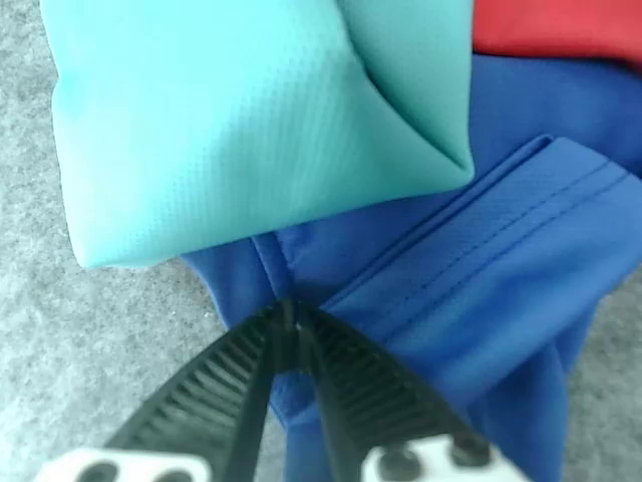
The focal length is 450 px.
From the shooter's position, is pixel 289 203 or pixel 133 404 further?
pixel 133 404

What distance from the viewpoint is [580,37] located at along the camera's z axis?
12.1 cm

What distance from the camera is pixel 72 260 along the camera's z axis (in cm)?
16.4

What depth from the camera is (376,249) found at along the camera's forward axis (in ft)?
0.407

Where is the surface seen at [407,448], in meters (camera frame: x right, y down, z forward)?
(0.014, 0.034, 0.075)

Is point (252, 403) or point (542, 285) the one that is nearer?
point (252, 403)

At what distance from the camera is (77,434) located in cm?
14.8

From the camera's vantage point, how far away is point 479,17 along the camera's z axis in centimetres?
12.7

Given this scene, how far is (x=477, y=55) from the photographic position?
0.127 meters

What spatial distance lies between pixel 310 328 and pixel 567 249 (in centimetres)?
6.7

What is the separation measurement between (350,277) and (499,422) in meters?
0.054

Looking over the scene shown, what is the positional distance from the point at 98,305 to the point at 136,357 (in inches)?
0.92

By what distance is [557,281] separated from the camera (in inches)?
4.40

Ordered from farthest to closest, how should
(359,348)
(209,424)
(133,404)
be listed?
(133,404) → (359,348) → (209,424)

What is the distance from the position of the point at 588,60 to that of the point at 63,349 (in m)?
0.187

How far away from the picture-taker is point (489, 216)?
0.117 metres

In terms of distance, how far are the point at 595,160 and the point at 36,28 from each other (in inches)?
8.50

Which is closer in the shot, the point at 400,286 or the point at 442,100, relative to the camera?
the point at 442,100

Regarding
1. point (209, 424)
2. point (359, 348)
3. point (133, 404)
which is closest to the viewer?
point (209, 424)

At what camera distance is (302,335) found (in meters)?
0.116

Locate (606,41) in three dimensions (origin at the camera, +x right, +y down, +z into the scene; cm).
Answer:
(7.6, -5.3, 12.0)

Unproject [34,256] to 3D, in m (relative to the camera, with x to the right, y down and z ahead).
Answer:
(-0.103, 0.005, 0.165)

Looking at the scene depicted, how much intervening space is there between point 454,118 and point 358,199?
0.093 ft
